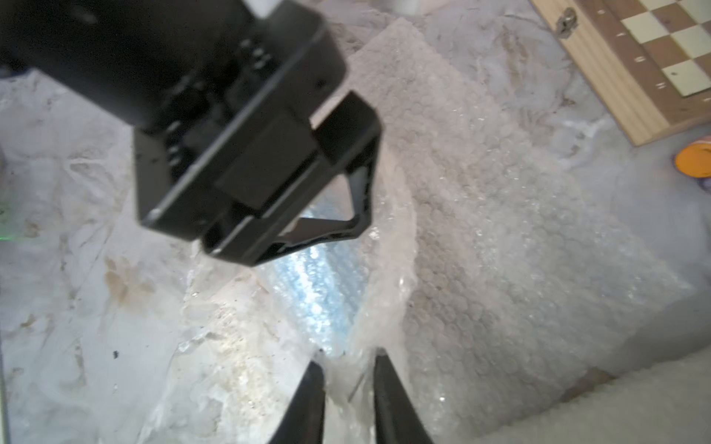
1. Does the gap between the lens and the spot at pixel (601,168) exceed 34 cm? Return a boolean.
False
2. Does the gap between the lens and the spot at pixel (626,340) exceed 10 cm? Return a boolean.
True
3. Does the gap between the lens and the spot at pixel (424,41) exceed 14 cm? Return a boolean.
True
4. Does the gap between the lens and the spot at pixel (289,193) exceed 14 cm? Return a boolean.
False
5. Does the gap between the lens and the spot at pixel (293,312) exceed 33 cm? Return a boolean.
False
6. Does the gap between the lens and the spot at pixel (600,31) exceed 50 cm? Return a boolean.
False
